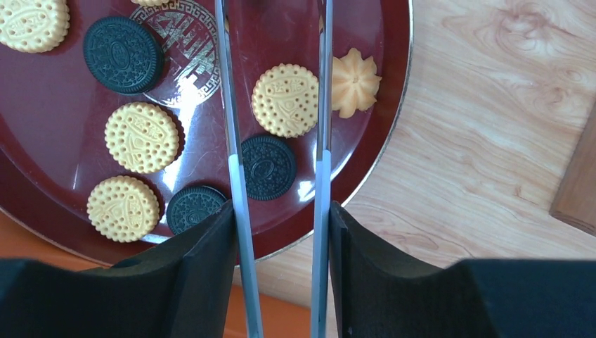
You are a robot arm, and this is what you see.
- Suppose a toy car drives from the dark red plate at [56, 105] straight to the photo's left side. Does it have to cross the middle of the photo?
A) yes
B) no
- B
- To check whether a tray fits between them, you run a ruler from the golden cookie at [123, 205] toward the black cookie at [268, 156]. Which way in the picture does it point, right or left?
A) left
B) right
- B
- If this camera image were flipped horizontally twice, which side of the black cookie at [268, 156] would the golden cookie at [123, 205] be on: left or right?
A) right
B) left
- B
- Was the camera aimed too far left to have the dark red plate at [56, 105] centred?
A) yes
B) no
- B
